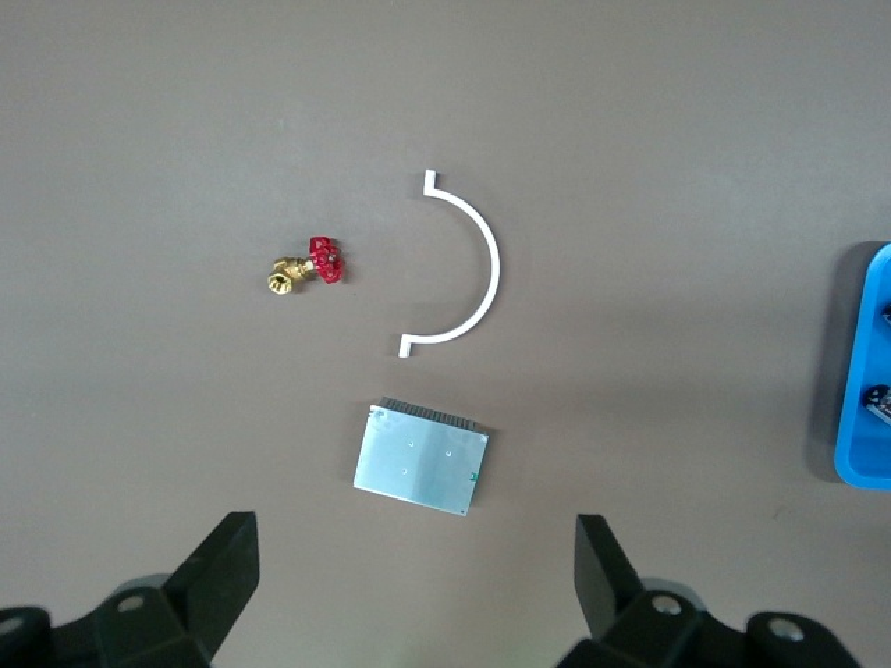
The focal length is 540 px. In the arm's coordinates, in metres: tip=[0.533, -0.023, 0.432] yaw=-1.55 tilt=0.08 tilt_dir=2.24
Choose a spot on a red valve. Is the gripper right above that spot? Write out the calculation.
Red valve: pixel (326, 258)
Where the gripper would land: (465, 342)
Gap right in the image ≈ -0.139 m
Gap up in the image ≈ 0.095 m
Image right, in the arm's axes = (cos(yaw), sin(yaw)) = (cos(-1.55), sin(-1.55)) = (0.021, -1.000)
Image up, in the arm's axes = (-sin(yaw), cos(yaw)) = (1.000, 0.021)
Move = gap right × image right + gap up × image up = -0.139 × (0.021, -1.000) + 0.095 × (1.000, 0.021) = (0.092, 0.141) m
Goal = tip + move = (0.533, -0.023) + (0.092, 0.141) = (0.625, 0.118) m
Length of the move = √(0.092² + 0.141²) = 0.168 m
Lined up (within 0.02 m)? 0.168 ≥ 0.02, so no
